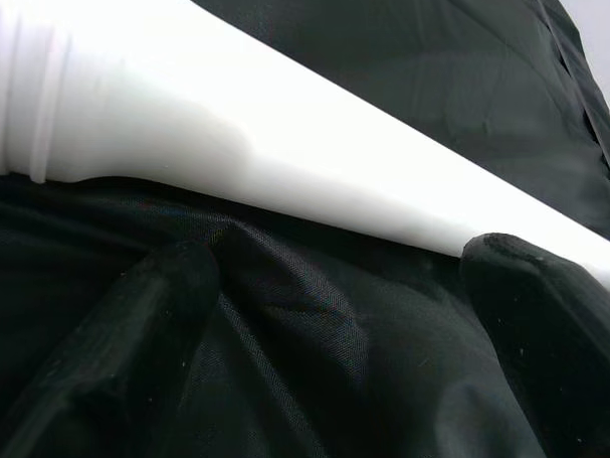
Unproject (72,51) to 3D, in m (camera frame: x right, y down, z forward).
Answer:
(-0.037, -0.028, 0.064)

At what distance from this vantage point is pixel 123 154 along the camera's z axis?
83 mm

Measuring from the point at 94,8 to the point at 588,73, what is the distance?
486 millimetres

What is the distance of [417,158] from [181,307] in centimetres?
7.8

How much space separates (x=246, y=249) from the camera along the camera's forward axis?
10.9 centimetres

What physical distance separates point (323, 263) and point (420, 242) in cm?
3.2

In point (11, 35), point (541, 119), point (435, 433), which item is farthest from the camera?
point (541, 119)

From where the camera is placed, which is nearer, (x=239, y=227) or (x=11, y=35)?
(x=11, y=35)

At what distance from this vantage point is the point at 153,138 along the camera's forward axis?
81 mm

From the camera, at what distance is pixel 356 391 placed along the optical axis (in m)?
0.10

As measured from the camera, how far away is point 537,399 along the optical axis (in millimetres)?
70

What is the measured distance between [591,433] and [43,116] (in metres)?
0.10

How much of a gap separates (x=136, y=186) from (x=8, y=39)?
41 millimetres

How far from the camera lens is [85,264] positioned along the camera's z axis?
0.311 ft

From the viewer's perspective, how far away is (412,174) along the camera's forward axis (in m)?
0.12

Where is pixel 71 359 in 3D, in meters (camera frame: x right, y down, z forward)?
(-0.033, 0.019, 0.058)

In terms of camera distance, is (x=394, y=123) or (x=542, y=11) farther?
(x=542, y=11)

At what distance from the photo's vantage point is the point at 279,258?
112mm

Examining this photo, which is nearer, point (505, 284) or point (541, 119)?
point (505, 284)

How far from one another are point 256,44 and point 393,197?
0.05 metres

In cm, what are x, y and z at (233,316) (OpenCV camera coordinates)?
(-1.8, 2.2, 10.6)

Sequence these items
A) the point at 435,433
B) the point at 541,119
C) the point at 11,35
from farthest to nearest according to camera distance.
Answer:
the point at 541,119 > the point at 435,433 > the point at 11,35

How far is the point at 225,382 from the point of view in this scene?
105mm
